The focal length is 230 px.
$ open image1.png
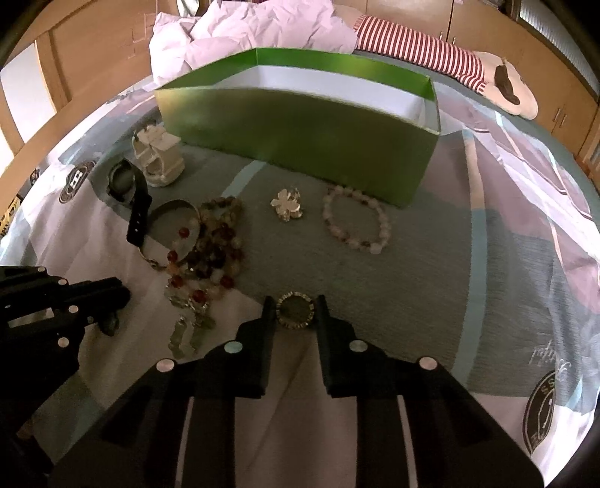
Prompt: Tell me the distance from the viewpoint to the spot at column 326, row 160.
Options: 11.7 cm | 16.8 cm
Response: 16.8 cm

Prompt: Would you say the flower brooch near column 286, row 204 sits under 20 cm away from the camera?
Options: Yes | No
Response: Yes

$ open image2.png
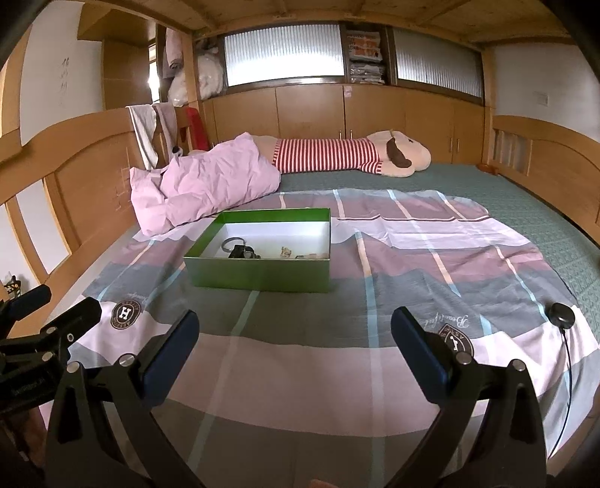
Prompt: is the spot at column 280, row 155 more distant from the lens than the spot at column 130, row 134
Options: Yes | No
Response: Yes

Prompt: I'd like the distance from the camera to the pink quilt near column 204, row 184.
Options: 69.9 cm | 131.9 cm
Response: 69.9 cm

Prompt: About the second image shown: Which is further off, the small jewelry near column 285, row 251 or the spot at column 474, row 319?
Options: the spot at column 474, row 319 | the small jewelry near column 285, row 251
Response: the small jewelry near column 285, row 251

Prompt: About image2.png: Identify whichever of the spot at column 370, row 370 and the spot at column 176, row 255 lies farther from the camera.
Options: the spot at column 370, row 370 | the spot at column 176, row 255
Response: the spot at column 176, row 255

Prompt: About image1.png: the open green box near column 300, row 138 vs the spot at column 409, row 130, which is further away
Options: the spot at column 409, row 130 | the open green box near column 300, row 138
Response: the open green box near column 300, row 138

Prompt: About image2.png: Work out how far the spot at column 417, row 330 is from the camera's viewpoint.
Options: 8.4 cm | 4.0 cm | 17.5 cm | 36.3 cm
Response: 8.4 cm

